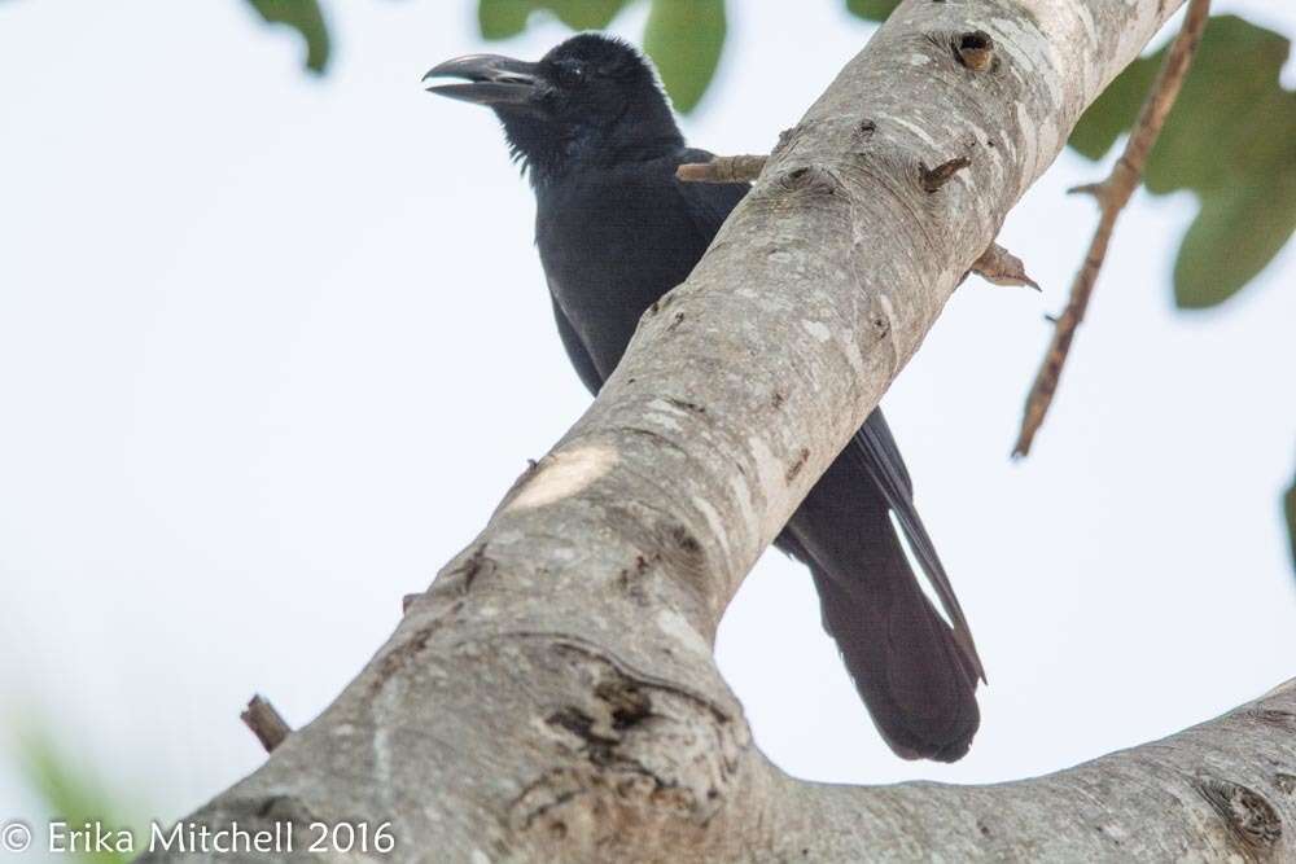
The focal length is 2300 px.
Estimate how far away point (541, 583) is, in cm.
62.2
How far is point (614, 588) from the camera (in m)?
0.626
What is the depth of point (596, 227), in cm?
118.5
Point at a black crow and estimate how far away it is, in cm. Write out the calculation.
Location: (652, 251)
Endpoints: (517, 60), (968, 744)
Apparent size = sqrt((968 - 517)^2 + (744 - 60)^2) = 819 px
Physical size ≈ 42.0 cm
Distance from the camera = focal length * physical size / apparent size = 2300 * 42.0 / 819 = 117.9 cm
